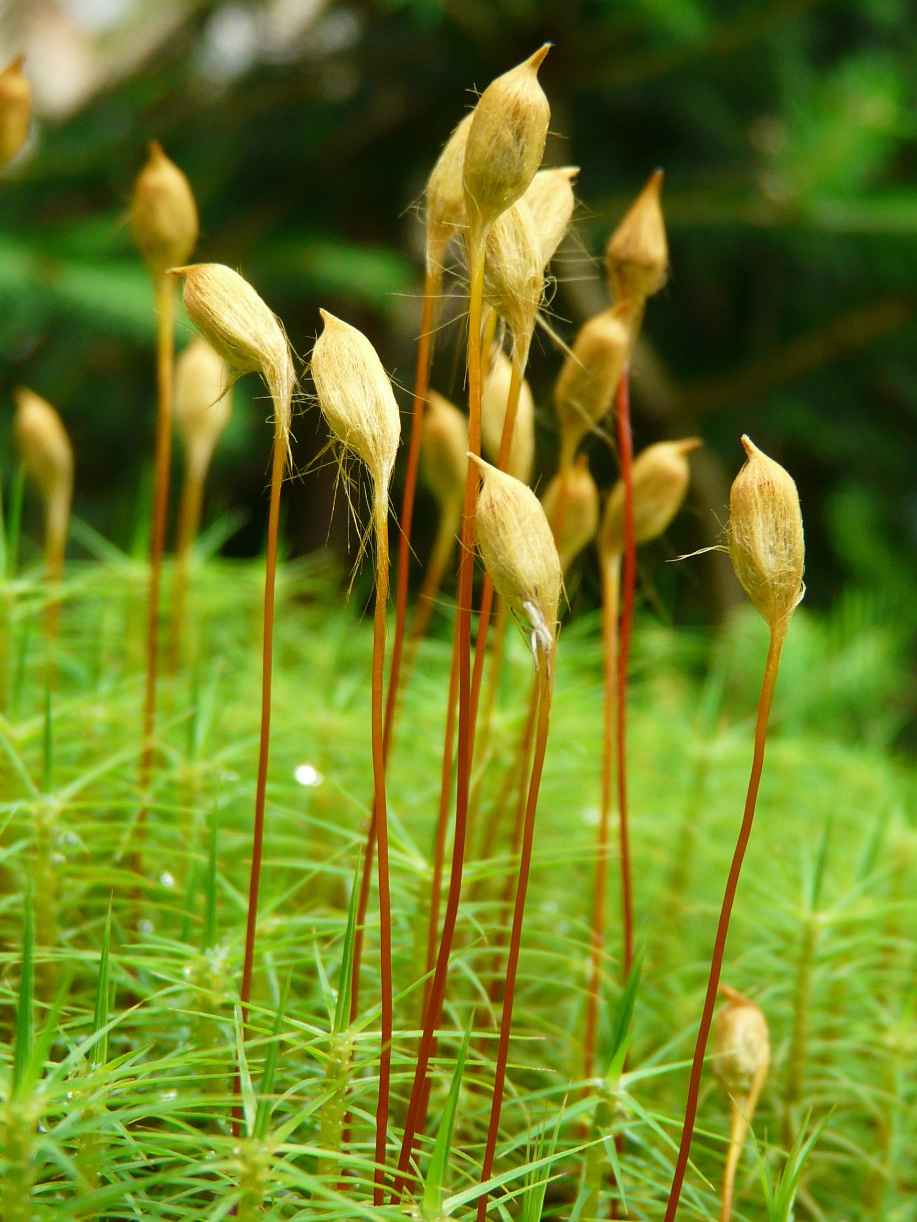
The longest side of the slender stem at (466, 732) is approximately 39 millimetres.
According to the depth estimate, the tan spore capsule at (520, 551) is 57 millimetres from the camera.
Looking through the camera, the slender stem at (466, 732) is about 62 millimetres away.
